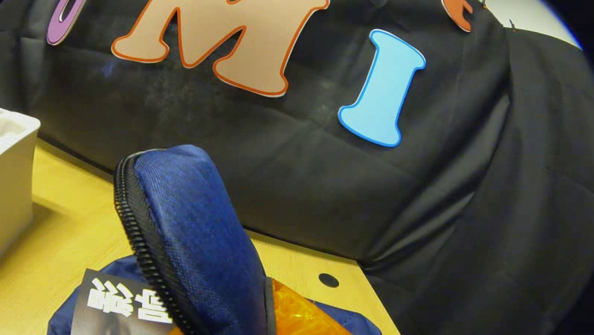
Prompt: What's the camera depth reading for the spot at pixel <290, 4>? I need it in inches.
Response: 14.4 inches.

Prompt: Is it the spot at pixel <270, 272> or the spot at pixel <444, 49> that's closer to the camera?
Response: The spot at pixel <270, 272>.

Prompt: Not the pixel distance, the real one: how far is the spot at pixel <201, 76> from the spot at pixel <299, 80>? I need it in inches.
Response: 7.4 inches.

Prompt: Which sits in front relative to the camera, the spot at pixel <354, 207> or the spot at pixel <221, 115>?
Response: The spot at pixel <221, 115>.

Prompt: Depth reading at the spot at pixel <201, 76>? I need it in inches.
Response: 15.4 inches.

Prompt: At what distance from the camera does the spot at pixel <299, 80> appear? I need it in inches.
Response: 17.3 inches.

